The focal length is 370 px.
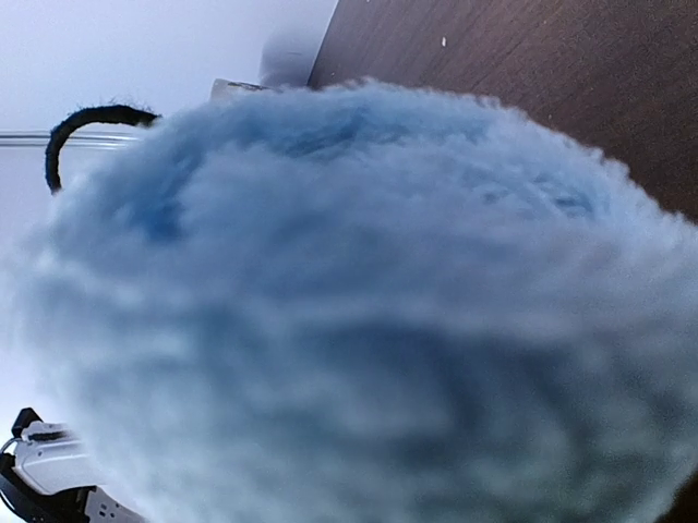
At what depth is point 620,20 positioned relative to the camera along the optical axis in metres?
0.062

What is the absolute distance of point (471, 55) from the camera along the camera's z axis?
0.127 metres

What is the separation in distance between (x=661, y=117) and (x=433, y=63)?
4.85 inches

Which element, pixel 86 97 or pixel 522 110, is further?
pixel 86 97

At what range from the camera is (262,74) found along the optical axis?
1.783 feet

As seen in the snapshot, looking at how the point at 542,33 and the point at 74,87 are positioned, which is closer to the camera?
the point at 542,33

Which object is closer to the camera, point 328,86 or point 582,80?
point 582,80

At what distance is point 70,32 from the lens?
381mm

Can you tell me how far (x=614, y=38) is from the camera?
65 millimetres

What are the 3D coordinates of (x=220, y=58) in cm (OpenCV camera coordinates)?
(-21.1, -31.8, 50.1)

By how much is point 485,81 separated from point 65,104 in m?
0.808

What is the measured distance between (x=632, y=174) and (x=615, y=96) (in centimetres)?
2.1

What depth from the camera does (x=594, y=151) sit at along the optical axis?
0.076 meters

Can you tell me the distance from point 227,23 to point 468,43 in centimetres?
45.2

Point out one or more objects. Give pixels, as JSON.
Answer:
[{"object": "blurred blue towel", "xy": [360, 305]}]

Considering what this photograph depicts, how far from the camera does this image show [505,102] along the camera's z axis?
109 millimetres

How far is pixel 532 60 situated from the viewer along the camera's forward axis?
9.5 centimetres

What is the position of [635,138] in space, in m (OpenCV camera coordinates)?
(0.063, -0.027, 0.064)
